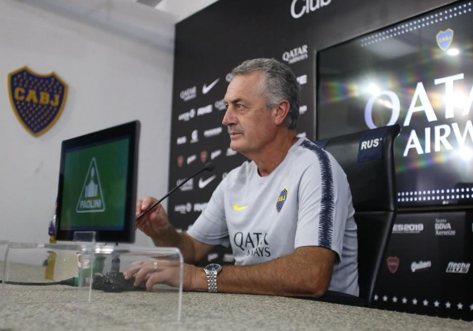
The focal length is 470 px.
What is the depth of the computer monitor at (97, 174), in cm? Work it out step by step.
Opposite edges: (109, 127), (103, 242)
Physical span across the view ≈ 21.9 cm
Apparent span = √((109 - 103)² + (242 - 127)²) = 115 px
Depth = focal length · physical span / apparent span = 470 · 21.9 / 115 = 89.5 cm
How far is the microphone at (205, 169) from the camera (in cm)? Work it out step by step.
Opposite edges: (135, 218), (213, 164)
Physical span across the view ≈ 27.1 cm
Apparent span = √((213 - 135)² + (218 - 164)²) = 95 px
Depth = focal length · physical span / apparent span = 470 · 27.1 / 95 = 134.1 cm
